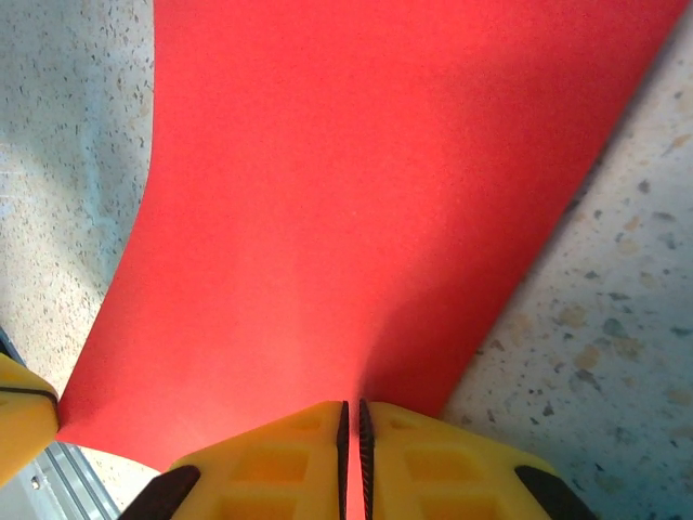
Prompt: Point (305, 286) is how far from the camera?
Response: 10 centimeters

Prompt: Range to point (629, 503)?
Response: 7 centimeters

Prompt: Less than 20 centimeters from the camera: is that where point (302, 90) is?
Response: yes

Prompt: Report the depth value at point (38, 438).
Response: 12 centimeters

